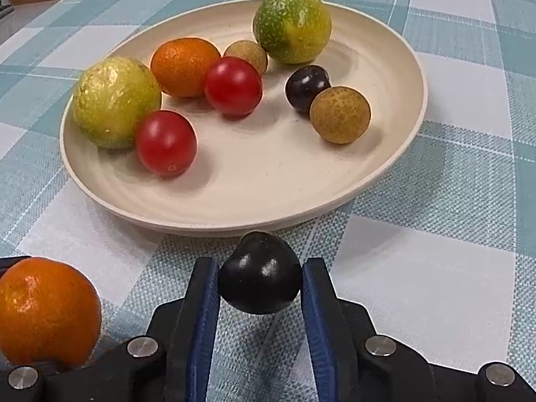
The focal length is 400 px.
- Putting the yellow-green guava and the dark plum in a lunchbox without changing their sideways order in the image, on which side does the yellow-green guava end up: right or left?
- left
- Would someone be mistaken to describe the dark round fruit at (261, 275) as bigger than the green-orange citrus?
- yes
- Is `depth(the brown longan) - depth(the dark round fruit at (261, 275))` positive or negative?
- positive
- If the green-orange citrus slid into the yellow-green guava, which way would the yellow-green guava get knocked from the camera's view, right or left?
- left
- Flicking between left and right images of a stereo camera here, which would appear to jump less: the green-orange citrus or the dark round fruit at (261, 275)?
- the green-orange citrus
- For a loop over y counting up from 0 in top-left-origin pixel coordinates, which is reached first, the green-orange citrus or the yellow-green guava?
- the green-orange citrus
